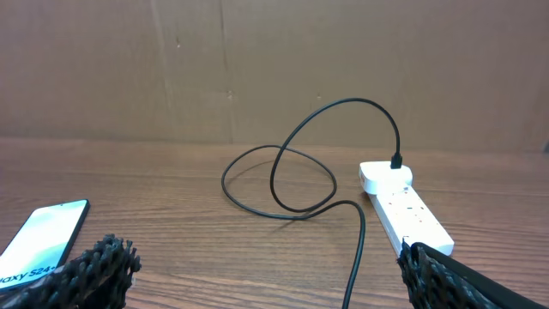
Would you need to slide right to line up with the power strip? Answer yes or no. yes
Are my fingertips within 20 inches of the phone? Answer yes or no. yes
